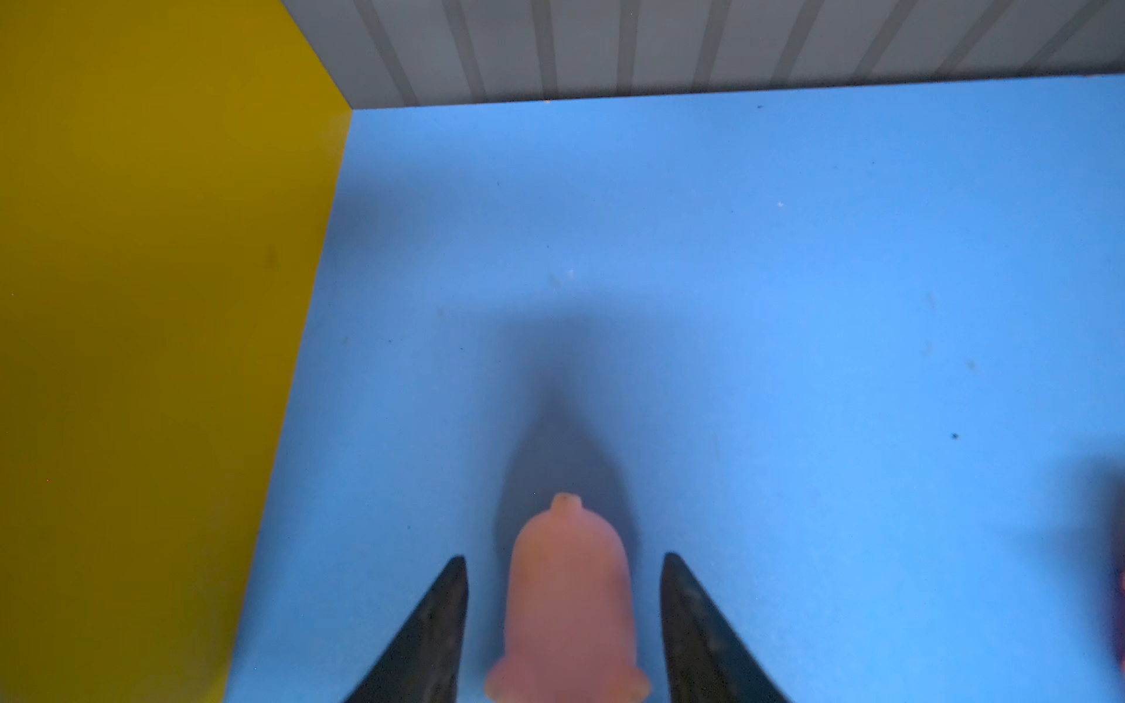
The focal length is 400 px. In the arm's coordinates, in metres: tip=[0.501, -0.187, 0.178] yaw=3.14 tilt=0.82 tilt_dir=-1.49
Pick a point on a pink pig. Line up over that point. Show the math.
Pink pig: at (568, 660)
Where the gripper would land: (560, 580)
Offset right in the picture: about 0.002 m
Offset up in the picture: about -0.012 m
Picture right, in the arm's axes = (cos(yaw), sin(yaw)) = (cos(3.14), sin(3.14)) = (-1.000, 0.002)
Picture up, in the arm's axes = (-sin(yaw), cos(yaw)) = (-0.002, -1.000)
Move = offset right * picture right + offset up * picture up = 0.002 * (-1.000, 0.002) + (-0.012) * (-0.002, -1.000) = (-0.002, 0.012) m
Target = tip + move = (0.501, -0.187) + (-0.002, 0.012) = (0.499, -0.175) m
Distance to move = sqrt((-0.002)^2 + 0.012^2) = 0.012 m
Lined up already (within 0.02 m)? 0.012 < 0.02, so yes
